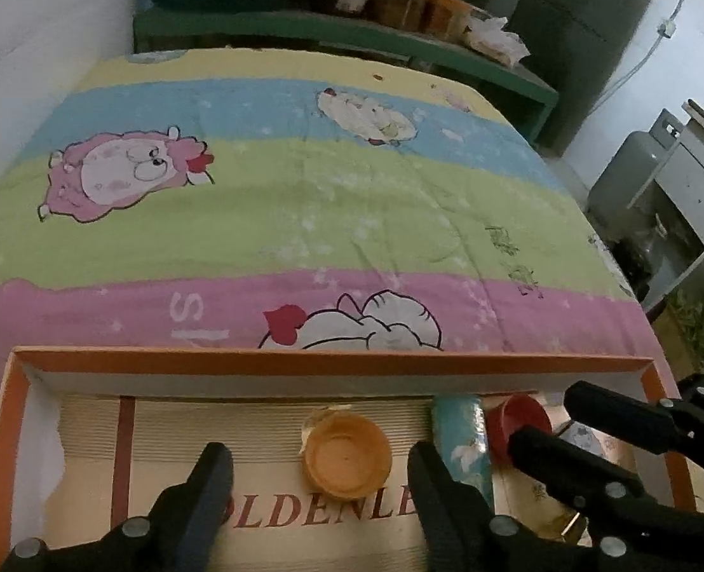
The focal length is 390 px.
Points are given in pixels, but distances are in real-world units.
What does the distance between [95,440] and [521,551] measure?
136mm

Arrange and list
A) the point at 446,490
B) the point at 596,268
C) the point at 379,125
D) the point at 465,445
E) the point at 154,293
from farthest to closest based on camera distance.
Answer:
the point at 379,125 → the point at 596,268 → the point at 154,293 → the point at 465,445 → the point at 446,490

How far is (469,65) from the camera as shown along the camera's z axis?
0.632 metres

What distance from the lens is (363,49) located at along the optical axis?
0.588 metres

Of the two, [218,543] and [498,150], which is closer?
[218,543]

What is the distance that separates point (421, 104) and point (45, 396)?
40.2 centimetres

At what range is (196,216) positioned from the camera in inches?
7.63

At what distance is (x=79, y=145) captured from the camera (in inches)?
8.70

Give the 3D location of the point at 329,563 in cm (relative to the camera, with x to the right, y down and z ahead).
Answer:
(-0.6, 9.0, 10.4)

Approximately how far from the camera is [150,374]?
0.114m

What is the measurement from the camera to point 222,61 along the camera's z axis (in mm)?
358

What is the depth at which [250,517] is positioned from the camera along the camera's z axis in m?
0.109

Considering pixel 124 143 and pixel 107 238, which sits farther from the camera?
pixel 124 143

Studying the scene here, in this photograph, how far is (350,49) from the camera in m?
0.587

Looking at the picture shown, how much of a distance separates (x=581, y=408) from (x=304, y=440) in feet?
0.387

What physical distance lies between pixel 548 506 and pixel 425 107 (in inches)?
14.58

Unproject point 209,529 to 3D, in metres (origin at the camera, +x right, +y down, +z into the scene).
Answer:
(-0.036, 0.062, 0.081)

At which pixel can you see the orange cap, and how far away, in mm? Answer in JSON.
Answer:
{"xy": [347, 455], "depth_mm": 128}
